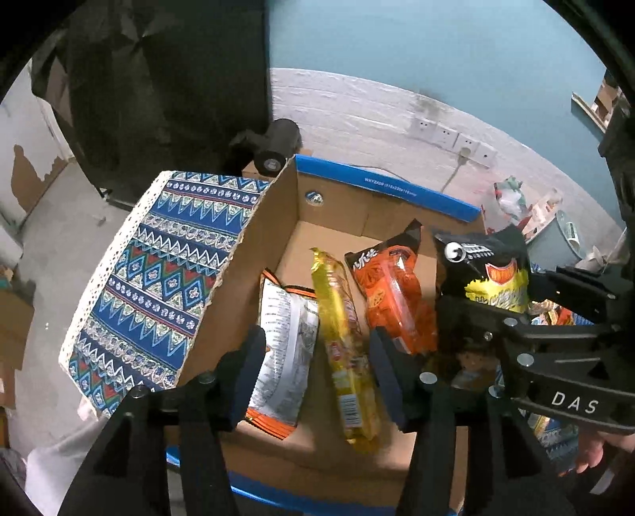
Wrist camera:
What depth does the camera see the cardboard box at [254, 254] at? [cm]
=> roughly 22.4 centimeters
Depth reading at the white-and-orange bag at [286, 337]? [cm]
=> roughly 21.3 centimeters
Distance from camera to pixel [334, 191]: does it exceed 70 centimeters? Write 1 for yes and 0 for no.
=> 0
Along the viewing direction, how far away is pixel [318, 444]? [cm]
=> roughly 20.8 centimeters
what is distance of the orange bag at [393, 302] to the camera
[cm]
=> roughly 22.2 centimeters
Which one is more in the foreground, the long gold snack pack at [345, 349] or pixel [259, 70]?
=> the long gold snack pack at [345, 349]
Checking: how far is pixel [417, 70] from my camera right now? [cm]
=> roughly 51.5 centimeters
